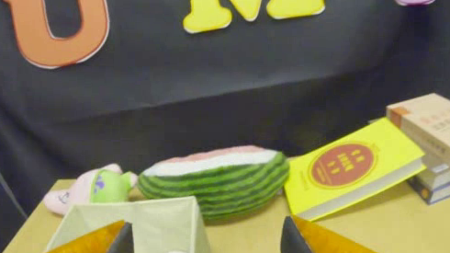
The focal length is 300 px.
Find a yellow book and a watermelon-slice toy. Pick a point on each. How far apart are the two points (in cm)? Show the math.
Yellow book: at (352, 169), depth ≈ 48.9 cm
Watermelon-slice toy: at (217, 178), depth ≈ 48.0 cm
Gap across the image ≈ 25.4 cm
Depth gap = 48.9 - 48.0 = 0.9 cm
Straight-line distance = √(gap across the image² + depth gap²) = √(25.4² + 0.9²) = 25.4 cm
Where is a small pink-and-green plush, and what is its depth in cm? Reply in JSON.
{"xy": [88, 188], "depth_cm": 52.2}
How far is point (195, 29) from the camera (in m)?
0.692
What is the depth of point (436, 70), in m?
0.678
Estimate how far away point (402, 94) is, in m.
0.710
